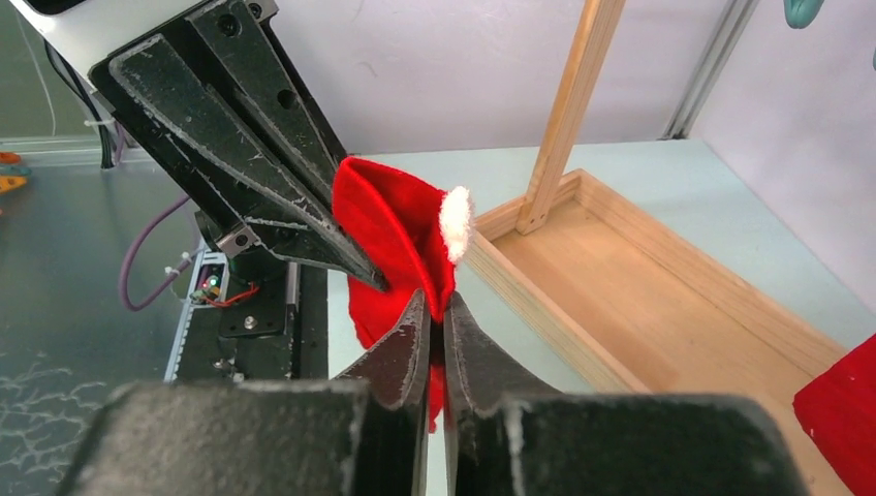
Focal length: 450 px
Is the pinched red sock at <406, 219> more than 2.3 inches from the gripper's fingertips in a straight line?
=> No
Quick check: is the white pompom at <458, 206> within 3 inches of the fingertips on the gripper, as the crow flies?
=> Yes
